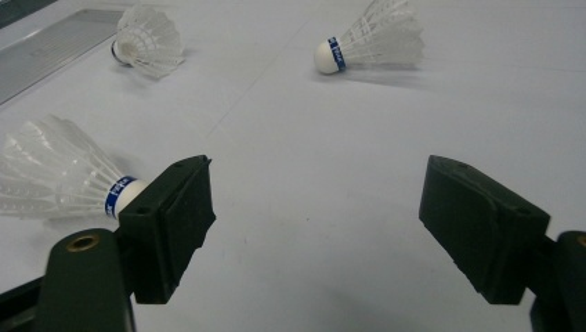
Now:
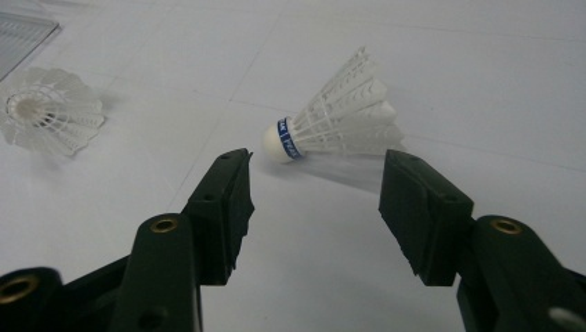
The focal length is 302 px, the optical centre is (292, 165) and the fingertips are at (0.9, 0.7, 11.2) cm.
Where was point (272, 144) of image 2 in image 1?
[325, 55]
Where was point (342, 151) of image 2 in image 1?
[377, 62]
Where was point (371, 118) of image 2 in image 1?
[402, 32]
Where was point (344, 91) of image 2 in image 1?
[382, 14]
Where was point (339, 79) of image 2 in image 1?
[379, 4]
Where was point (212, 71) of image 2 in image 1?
[269, 34]
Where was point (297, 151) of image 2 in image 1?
[343, 61]
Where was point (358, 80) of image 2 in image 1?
[395, 4]
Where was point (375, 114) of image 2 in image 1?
[406, 29]
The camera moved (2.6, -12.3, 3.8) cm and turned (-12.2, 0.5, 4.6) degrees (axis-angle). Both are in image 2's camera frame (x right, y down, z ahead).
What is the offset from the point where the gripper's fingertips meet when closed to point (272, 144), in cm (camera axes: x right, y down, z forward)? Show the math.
In image 1: (325, 55)
Lens distortion: small
Without the rotation = (325, 55) rotated by (12.2, -0.5, -4.6) degrees = (313, -28)
Shift in y = -28 - 144 = -172 px
Pixels from centre = -28 - 165 = -193 px
Depth = (focal length · move down - pixels from centre · move ahead) / shift = (302 · (-12.3) - (-193) · 3.8) / (-172) = (-3714.6 - (-733.4)) / (-172) = -2981.2 / (-172) = 17.3 cm
Right of the camera = (x - centre x) · depth / focal length = (272 - 292) · 17.3 / 302 = -1.1 cm
Down from the camera = (y - centre y) · depth / focal length = (144 - 165) · 17.3 / 302 = -1.2 cm
From the fingertips = (right, down, depth) - fingertips = (-1.1, -1.2, 17.3) - (0.9, 0.7, 11.2) = (-2.0, -1.9, 6.1) cm
Would closing now pinch that exact spot? no
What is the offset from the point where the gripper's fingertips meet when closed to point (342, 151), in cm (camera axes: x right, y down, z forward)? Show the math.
In image 1: (377, 62)
Lens distortion: small
Without the rotation = (377, 62) rotated by (12.2, -0.5, -4.6) degrees = (371, -24)
Shift in y = -24 - 151 = -175 px
Pixels from centre = -24 - 165 = -189 px
Depth = (focal length · move down - pixels from centre · move ahead) / shift = (302 · (-12.3) - (-189) · 3.8) / (-175) = (-3714.6 - (-718.2)) / (-175) = -2996.4 / (-175) = 17.1 cm
Right of the camera = (x - centre x) · depth / focal length = (342 - 292) · 17.1 / 302 = 2.8 cm
Down from the camera = (y - centre y) · depth / focal length = (151 - 165) · 17.1 / 302 = -0.8 cm
From the fingertips = (right, down, depth) - fingertips = (2.8, -0.8, 17.1) - (0.9, 0.7, 11.2) = (1.9, -1.5, 5.9) cm
Would closing now pinch that exact spot? no
